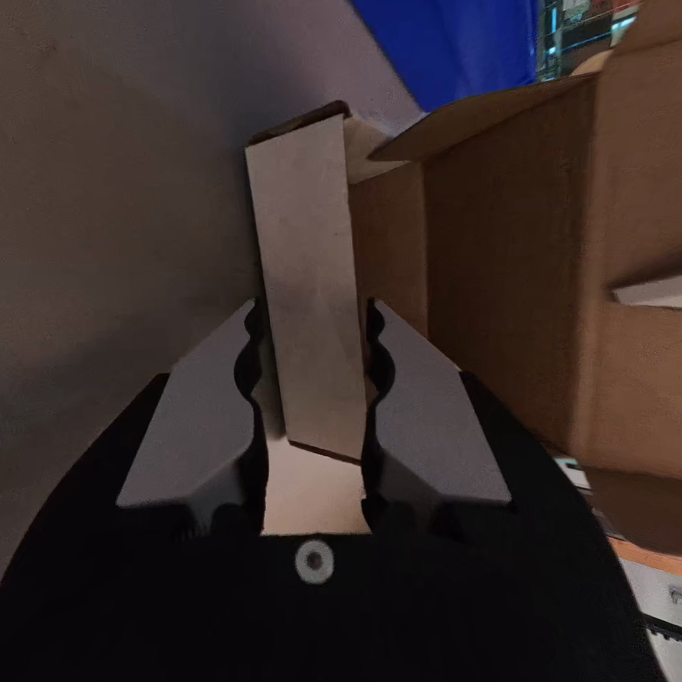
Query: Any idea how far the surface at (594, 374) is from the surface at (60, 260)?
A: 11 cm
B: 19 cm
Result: B
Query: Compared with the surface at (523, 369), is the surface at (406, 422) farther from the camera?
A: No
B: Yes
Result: A
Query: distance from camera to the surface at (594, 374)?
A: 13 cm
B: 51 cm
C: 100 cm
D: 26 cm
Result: A
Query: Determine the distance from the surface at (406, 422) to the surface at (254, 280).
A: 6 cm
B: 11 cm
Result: B
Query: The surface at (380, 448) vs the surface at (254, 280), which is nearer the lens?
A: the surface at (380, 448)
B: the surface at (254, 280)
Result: A
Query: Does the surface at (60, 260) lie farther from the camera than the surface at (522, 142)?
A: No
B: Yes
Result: A
